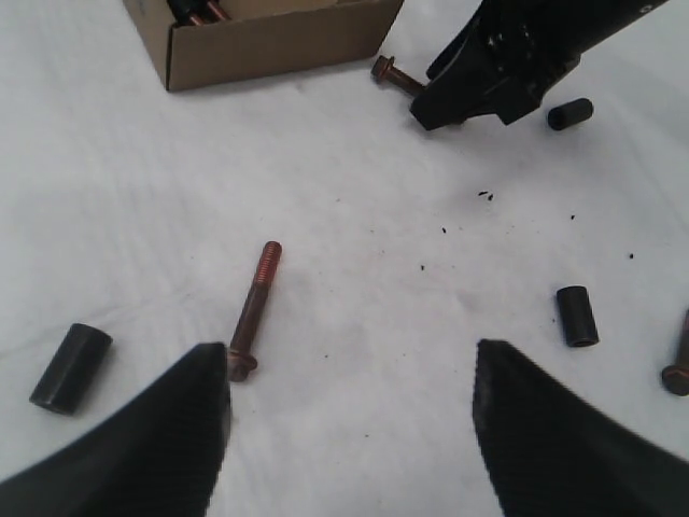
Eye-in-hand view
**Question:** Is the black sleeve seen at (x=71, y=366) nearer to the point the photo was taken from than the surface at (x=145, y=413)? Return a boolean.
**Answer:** false

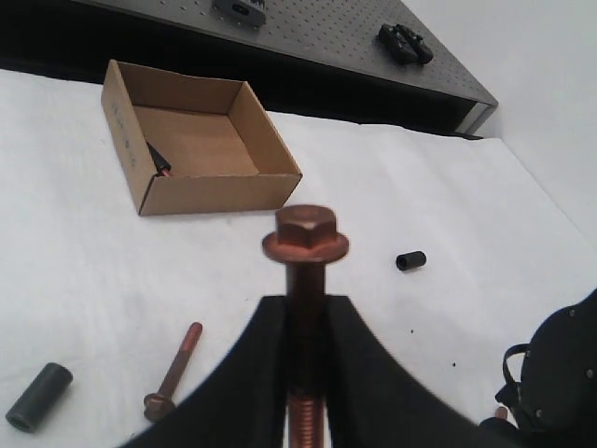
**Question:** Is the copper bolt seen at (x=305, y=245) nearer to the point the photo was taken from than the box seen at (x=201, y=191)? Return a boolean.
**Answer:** true

